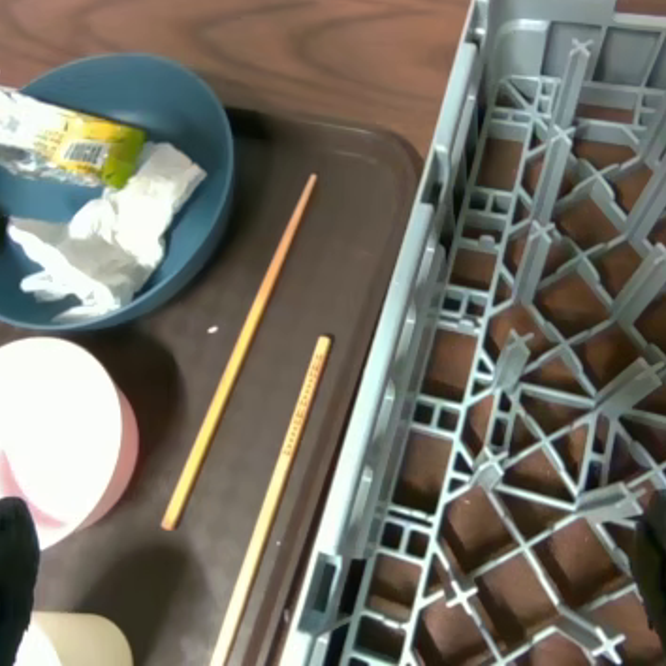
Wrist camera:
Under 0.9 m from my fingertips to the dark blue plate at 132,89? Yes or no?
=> Yes.
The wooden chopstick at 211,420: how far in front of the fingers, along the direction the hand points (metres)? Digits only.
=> 0.235
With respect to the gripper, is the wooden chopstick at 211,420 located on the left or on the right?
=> left
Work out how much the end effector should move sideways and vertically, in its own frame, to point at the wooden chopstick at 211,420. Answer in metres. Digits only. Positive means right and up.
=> (-0.069, -0.131)
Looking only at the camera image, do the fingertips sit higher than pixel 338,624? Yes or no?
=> Yes.
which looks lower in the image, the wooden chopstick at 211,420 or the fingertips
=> The fingertips.
